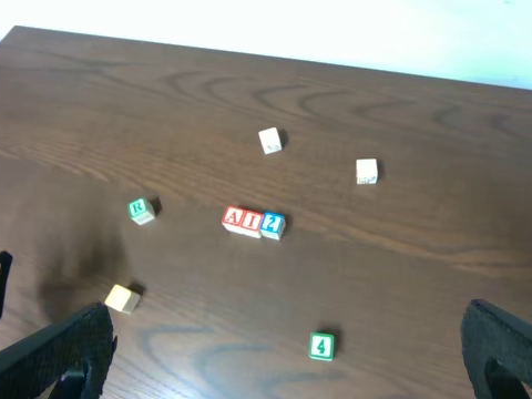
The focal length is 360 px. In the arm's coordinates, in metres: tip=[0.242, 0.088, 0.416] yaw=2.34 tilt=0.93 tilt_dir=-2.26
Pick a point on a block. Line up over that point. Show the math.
Block: at (320, 339)
Where the gripper would land: (331, 376)
Error right in the picture ≈ -0.011 m
Error up in the picture ≈ 0.042 m
Picture right, in the arm's axes = (cos(yaw), sin(yaw)) = (cos(2.34), sin(2.34)) = (-0.696, 0.718)
Picture up, in the arm's axes = (-sin(yaw), cos(yaw)) = (-0.718, -0.696)
Move = error right * picture right + error up * picture up = -0.011 * (-0.696, 0.718) + 0.042 * (-0.718, -0.696) = (-0.023, -0.037) m
New position = tip + move = (0.242, 0.088) + (-0.023, -0.037) = (0.219, 0.051) m
Distance to move = sqrt((-0.023)^2 + (-0.037)^2) = 0.044 m
Lined up to begin with (within 0.02 m)? 0.044 >= 0.02, so no
